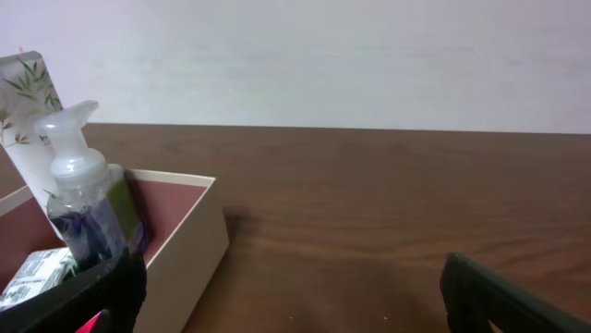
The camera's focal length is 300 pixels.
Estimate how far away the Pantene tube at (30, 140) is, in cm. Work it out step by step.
True size ≈ 12.4 cm
Endpoints: (30, 52), (30, 189)
Size in pixels = 189 - 52 = 137 px
Depth = focal length · true size / size in pixels = 300 · 12.4 / 137 = 27.2 cm
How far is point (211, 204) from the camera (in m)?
0.28
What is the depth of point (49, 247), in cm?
32.2
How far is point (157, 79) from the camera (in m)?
0.62
